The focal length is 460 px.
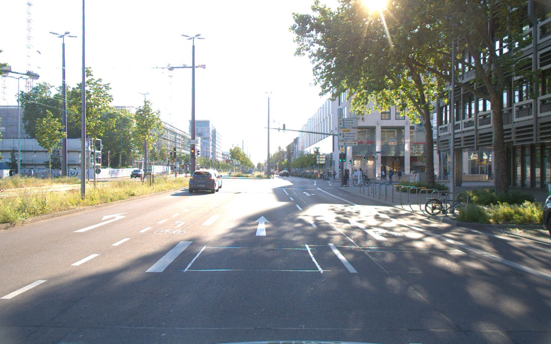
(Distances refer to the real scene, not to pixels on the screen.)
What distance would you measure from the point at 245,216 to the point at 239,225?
274cm

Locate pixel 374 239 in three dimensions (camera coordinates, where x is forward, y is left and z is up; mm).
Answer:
(11092, -2260, -1607)

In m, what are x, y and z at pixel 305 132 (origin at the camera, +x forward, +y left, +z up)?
(48.18, -2.61, 3.63)

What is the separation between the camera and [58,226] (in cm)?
1221

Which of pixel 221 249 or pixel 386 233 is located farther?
pixel 386 233

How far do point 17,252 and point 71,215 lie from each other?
6.59 metres

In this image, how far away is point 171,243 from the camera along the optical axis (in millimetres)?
9829

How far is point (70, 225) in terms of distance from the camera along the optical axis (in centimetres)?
1229

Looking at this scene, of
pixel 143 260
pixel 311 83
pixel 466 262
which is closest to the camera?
pixel 143 260

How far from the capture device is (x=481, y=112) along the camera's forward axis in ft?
110

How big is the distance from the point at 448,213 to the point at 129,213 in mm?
11947

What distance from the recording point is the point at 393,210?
66.3 feet

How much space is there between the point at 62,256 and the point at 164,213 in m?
7.83

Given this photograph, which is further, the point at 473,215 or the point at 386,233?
the point at 473,215

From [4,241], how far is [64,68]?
139 feet

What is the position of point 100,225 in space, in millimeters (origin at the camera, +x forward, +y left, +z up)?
(12504, 4837, -1452)

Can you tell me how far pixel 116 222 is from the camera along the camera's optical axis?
1337cm

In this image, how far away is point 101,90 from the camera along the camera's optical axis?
21.6 meters

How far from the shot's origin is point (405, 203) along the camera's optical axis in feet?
79.1

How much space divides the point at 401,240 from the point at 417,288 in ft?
15.6

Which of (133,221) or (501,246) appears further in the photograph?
(133,221)

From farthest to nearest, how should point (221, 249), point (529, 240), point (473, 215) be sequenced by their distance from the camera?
point (473, 215), point (529, 240), point (221, 249)

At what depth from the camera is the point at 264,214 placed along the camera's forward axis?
54.3 feet
